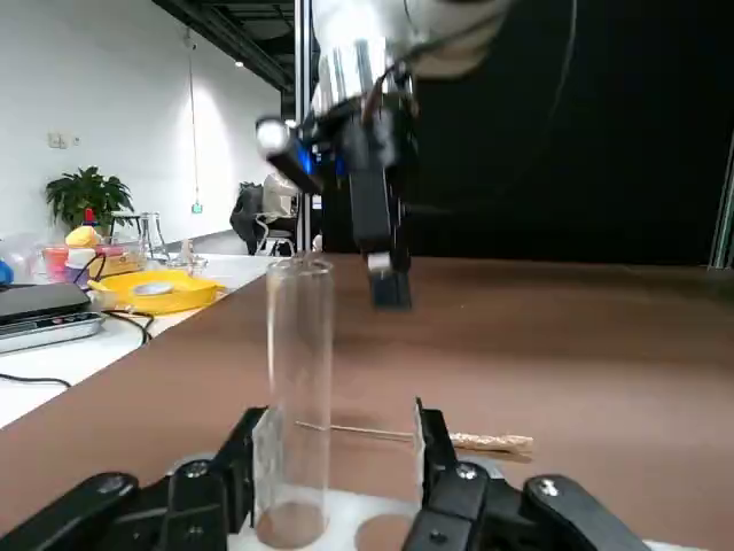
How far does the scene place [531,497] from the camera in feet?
0.318

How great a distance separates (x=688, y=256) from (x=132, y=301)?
4.436 ft

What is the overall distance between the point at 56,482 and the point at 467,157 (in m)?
1.150

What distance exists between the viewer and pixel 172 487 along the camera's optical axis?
100mm

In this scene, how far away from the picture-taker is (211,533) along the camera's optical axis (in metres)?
0.078

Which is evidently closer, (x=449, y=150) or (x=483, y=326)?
(x=483, y=326)

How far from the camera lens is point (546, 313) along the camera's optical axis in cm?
73.4

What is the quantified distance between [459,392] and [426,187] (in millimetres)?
897

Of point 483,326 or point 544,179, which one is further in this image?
point 544,179

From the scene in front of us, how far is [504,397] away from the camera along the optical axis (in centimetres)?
43.9

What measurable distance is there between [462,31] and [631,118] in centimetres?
96.6

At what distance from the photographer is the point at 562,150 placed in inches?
46.87

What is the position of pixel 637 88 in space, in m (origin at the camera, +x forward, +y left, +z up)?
(1.130, -0.687, 0.495)

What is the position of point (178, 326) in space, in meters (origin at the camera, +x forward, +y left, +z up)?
(0.641, 0.275, -0.065)

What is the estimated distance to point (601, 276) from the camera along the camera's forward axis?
1.068 m

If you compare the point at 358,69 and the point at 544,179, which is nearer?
the point at 358,69

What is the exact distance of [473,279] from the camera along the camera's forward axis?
1.000 meters

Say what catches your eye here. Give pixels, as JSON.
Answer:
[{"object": "clear glass tube", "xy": [295, 402]}]
